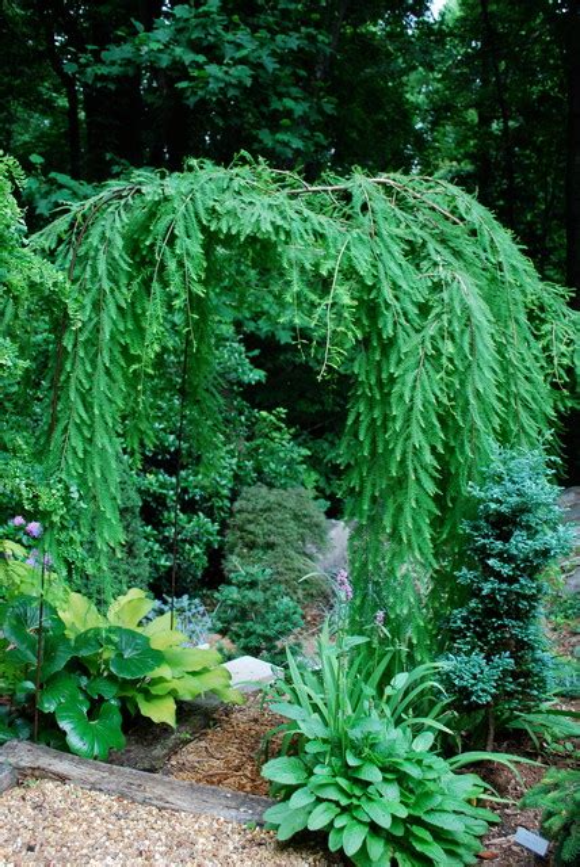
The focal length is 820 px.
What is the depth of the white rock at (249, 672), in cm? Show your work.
Edges: (232, 686), (280, 668)
True size ≈ 27.7 cm
Apparent size = √((280 − 232)² + (686 − 668)²) = 51 px
Distance = focal length × true size ÷ apparent size = 820 × 27.7 ÷ 51 = 445.4 cm
